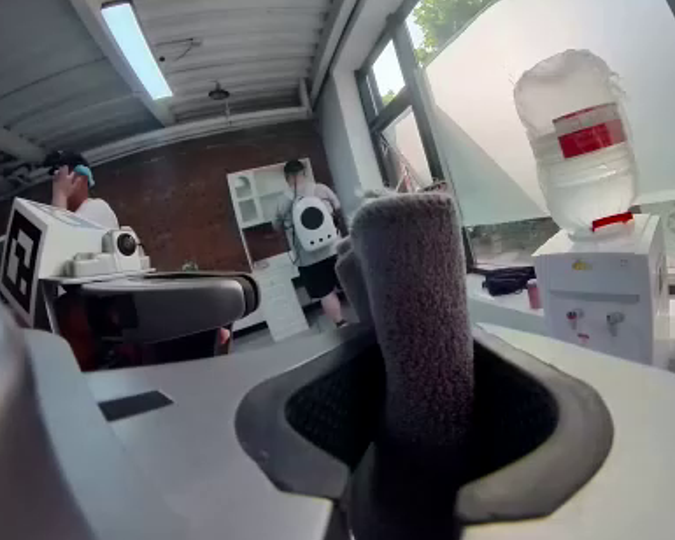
<question>Is it more than 4 centimetres from the camera to the cloth at x=411, y=283?</question>
<answer>Yep.</answer>
<question>I want to know how far the surface at x=260, y=260 is from the camera. Answer in cm. Roughly is fine. Tell me briefly.</question>
<answer>About 348 centimetres.</answer>
<question>How far off is the surface at x=184, y=190 from whoever took this picture? Answer in cm. Roughly is fine. Tell me briefly.</question>
<answer>Maybe 312 centimetres.</answer>
<question>What's the straight distance from the surface at x=426, y=256 over to the cloth at x=411, y=283? Answer in cm. Roughly is fine. Tell me briefly.</question>
<answer>My estimate is 1 centimetre.</answer>
<question>How far does the surface at x=426, y=284 lie from the point of view of this shot? Answer in cm. Roughly is fine. Tell me briefly.</question>
<answer>Depth: 7 centimetres.</answer>
